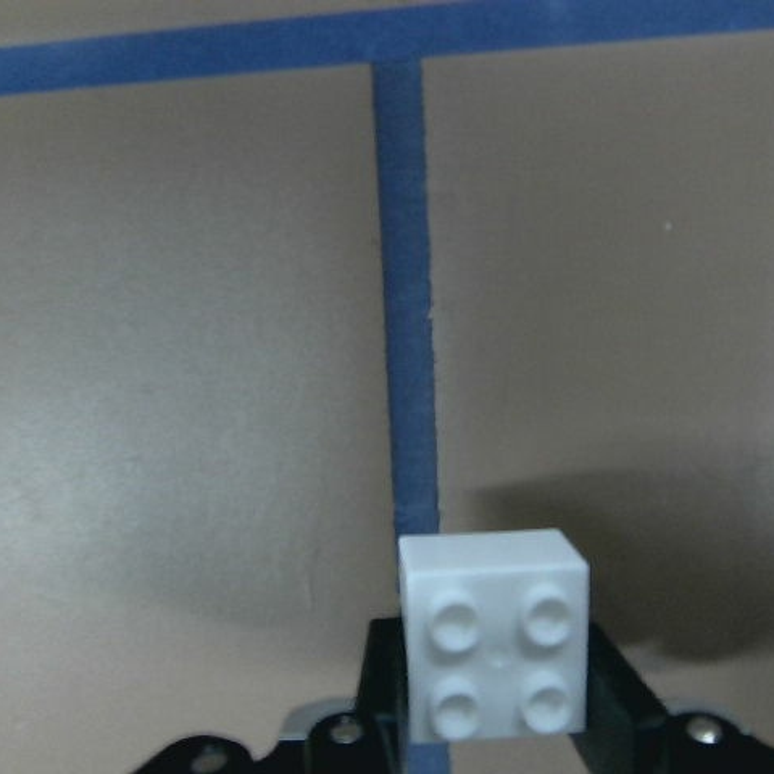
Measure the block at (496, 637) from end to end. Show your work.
True size ≈ 3.7 cm
Edges: (492, 532), (501, 736)
Size in pixels = √((501 − 492)² + (736 − 532)²) = 204 px
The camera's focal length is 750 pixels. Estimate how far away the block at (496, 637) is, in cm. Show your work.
Depth = focal length × true size ÷ size in pixels = 750 × 3.7 ÷ 204 = 13.6 cm
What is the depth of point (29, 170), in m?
0.167
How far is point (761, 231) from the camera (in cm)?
14.9
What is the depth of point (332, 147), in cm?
15.8
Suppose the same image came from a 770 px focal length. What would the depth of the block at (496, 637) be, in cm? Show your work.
Depth = focal length × true size ÷ size in pixels = 770 × 3.7 ÷ 204 = 14.0 cm
